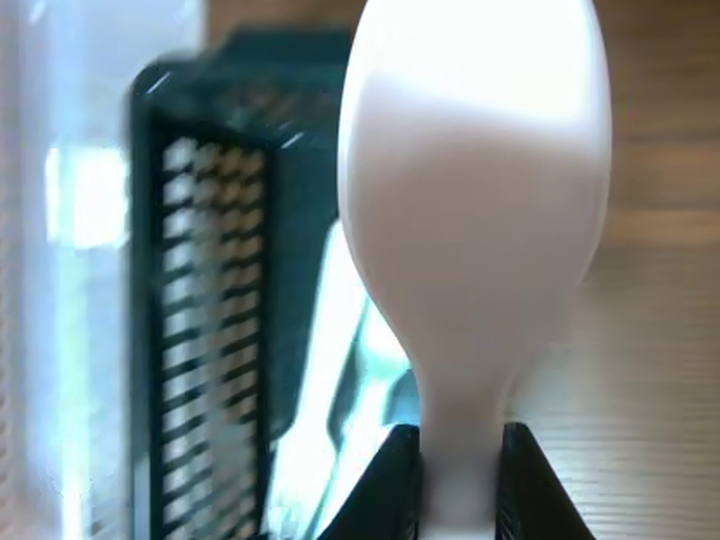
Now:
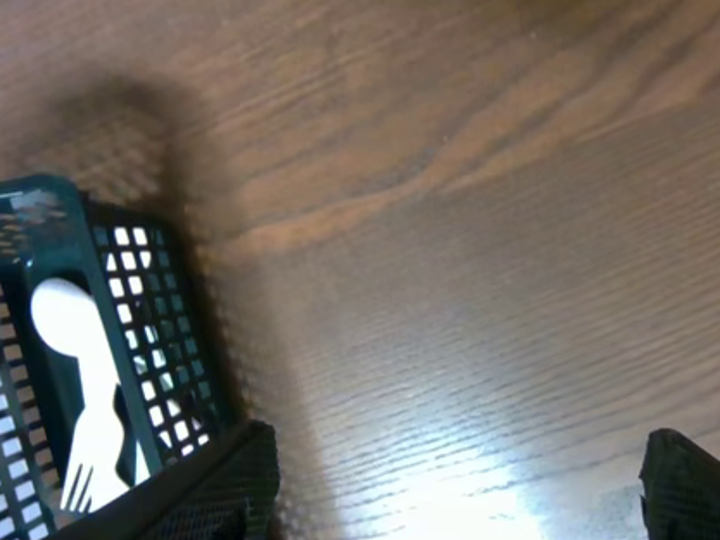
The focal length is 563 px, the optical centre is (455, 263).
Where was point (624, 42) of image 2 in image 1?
out of view
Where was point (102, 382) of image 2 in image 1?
[341, 318]
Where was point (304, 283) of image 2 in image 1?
[620, 289]
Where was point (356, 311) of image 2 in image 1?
[671, 343]
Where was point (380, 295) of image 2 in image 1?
[709, 337]
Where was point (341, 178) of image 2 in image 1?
out of view
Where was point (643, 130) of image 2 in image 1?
out of view
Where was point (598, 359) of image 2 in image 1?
out of view
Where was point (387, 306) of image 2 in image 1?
[712, 351]
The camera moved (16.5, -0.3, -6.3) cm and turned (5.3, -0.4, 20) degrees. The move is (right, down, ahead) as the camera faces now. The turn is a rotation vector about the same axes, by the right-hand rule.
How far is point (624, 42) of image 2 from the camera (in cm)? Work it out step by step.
Same point in image 1: out of view, so can't triangulate
Depth by eye ≈ 28.5 cm
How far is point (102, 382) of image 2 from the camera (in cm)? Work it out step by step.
Same point in image 1: (341, 318)
Lens distortion: small
Without the rotation = (341, 318) rotated by (-5.3, 0.4, -20) degrees = (378, 406)
Disparity in x = 378 − 102 = 276 px
Pixels from centre = 378 − 455 = -77 px
Depth = (focal length × move right − pixels from centre × move ahead) ÷ disparity = (563 × 16.5 − (-77) × (-6.3)) ÷ 276 = (9289.5 − 485.1) ÷ 276 = 8804.4 ÷ 276 = 31.9 cm
